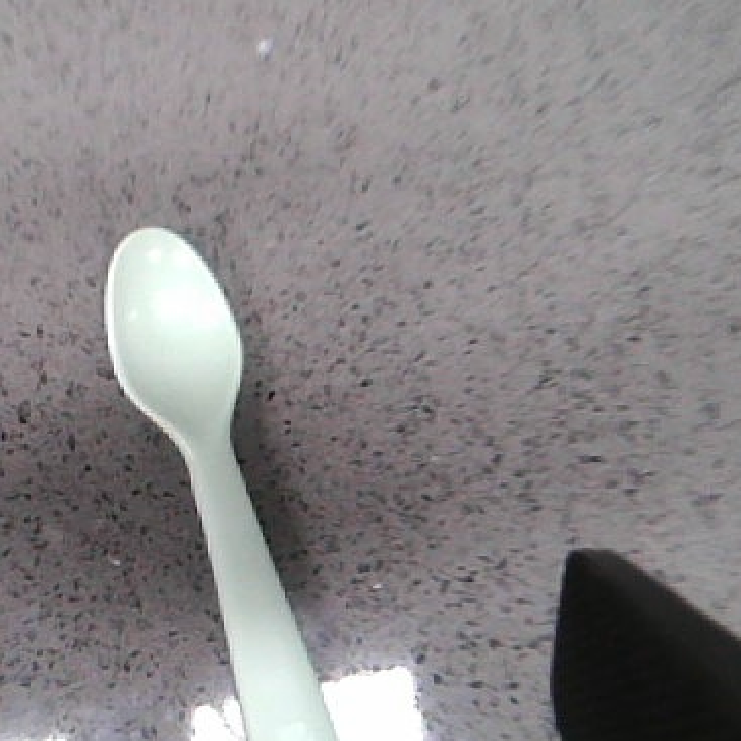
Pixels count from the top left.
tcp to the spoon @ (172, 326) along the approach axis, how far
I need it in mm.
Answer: About 145 mm.
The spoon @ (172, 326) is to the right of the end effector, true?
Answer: No.
